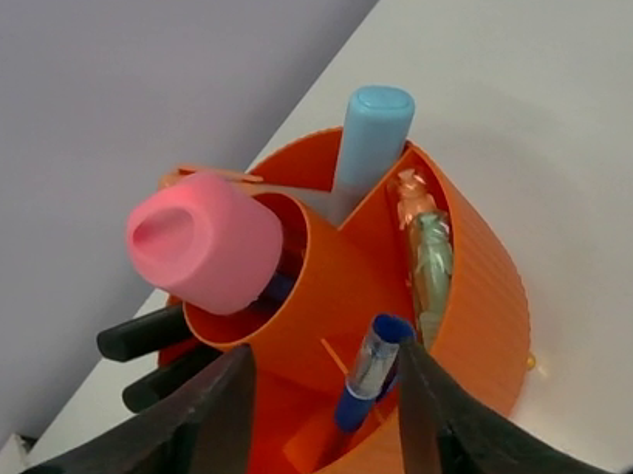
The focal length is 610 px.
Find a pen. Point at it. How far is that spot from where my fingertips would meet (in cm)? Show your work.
Where the fingertips would meet: at (325, 358), depth ≈ 14.9 cm
Pen: at (379, 110), depth ≈ 21.5 cm
Forward = object depth − fingertip depth = 21.5 − 14.9 = 6.6 cm
Right of the fingertips ≈ 1.7 cm
Down from the fingertips ≈ -7.8 cm
Distance = √(forward² + right² + down²) = √(6.6² + 1.7² + (-7.8)²) = 10.4 cm
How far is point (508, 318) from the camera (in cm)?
23.3
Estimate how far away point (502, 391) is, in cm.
23.5
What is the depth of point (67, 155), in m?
0.41
